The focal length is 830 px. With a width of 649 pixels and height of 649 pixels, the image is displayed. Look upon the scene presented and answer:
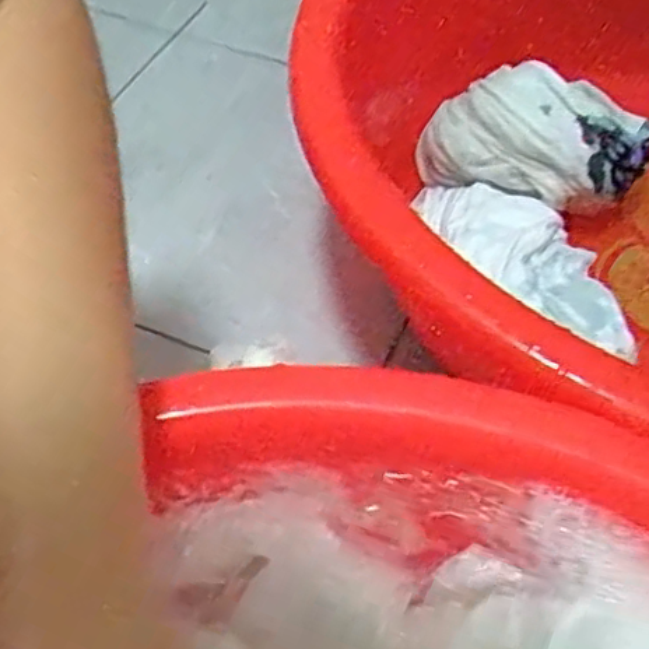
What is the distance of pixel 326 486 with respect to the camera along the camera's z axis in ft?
1.03

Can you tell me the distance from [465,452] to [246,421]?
0.274 ft

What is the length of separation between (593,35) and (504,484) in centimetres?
33.9

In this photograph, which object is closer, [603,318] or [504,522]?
[504,522]

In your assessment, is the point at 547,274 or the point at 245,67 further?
the point at 245,67

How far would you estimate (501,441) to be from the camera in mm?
311

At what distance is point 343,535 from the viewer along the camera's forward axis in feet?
1.01

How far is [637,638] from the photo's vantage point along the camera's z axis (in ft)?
0.91

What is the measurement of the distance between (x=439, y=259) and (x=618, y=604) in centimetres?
15.4

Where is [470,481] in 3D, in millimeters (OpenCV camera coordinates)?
(55, 59, 311)

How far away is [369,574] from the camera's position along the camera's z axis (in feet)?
1.00

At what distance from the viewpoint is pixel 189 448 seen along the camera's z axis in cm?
31.3

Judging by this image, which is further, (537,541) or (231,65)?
(231,65)

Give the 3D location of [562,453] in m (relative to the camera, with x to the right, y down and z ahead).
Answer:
(0.088, 0.048, 0.306)

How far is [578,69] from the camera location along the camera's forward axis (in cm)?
56.6

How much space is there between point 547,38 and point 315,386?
0.33 m

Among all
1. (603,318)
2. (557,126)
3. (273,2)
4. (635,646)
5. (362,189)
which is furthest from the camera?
(273,2)

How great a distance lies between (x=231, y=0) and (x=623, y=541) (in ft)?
2.00

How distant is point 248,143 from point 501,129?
236 mm

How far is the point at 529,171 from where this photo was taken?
524 mm

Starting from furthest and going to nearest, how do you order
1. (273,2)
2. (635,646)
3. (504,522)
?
(273,2) > (504,522) > (635,646)

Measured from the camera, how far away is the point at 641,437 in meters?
0.30

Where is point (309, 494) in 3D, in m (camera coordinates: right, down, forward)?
(-0.006, 0.065, 0.314)
